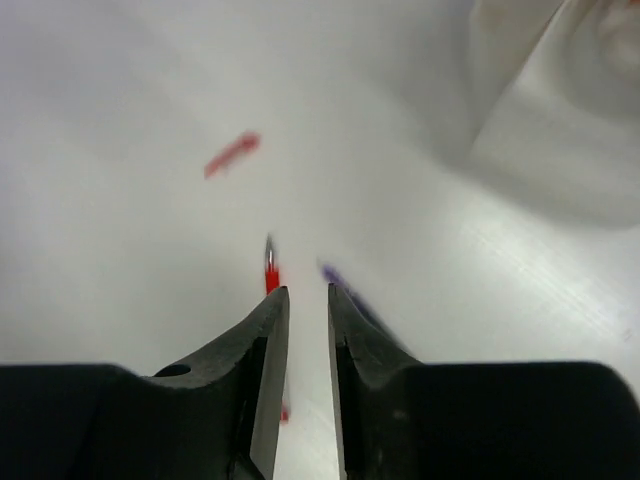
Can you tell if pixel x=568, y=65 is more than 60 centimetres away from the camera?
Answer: No
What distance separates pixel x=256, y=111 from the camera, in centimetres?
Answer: Roughly 31.8 centimetres.
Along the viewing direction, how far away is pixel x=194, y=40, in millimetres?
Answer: 333 millimetres.
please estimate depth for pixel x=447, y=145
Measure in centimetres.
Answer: 29.4 centimetres from the camera.
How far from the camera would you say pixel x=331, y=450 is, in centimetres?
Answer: Estimated at 28.3 centimetres.
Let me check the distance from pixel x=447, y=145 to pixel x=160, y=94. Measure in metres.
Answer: Roughly 0.239 metres.
